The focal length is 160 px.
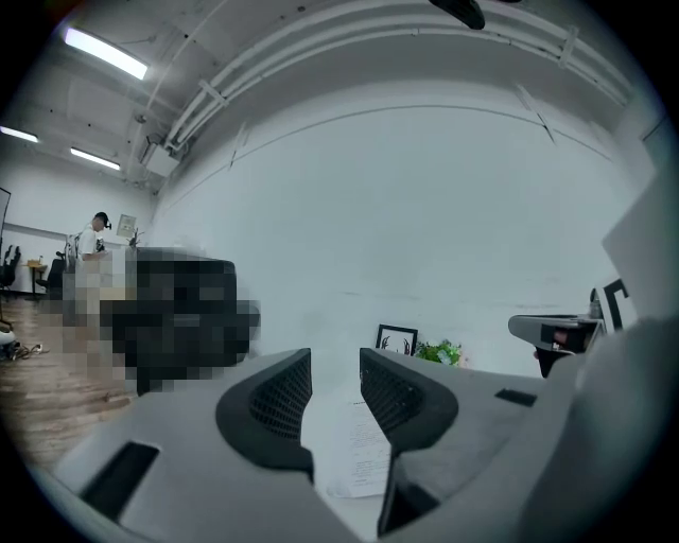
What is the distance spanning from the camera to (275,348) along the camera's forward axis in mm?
814

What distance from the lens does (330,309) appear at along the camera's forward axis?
719 mm

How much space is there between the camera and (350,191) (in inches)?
29.22

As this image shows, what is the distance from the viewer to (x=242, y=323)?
20.35 inches

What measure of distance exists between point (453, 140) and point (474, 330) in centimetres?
90.0

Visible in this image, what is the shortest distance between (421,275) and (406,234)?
6.99 inches

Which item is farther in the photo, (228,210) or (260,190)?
(228,210)

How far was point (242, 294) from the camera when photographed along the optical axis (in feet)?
3.131

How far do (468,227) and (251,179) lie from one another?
4.638 ft

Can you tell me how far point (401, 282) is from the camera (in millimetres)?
621

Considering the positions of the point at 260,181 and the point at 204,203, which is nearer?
the point at 260,181

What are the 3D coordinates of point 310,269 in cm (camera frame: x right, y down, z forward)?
(-13.7, -0.9, 77.9)

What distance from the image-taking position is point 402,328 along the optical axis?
22.99 inches

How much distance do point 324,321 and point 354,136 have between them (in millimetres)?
1040

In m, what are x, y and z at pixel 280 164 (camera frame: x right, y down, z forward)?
(-0.400, -0.743, 0.957)

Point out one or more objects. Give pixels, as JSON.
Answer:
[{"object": "book", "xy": [355, 451]}]

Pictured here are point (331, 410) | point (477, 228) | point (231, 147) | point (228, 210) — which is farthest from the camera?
point (231, 147)

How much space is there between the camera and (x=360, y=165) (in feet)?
2.418
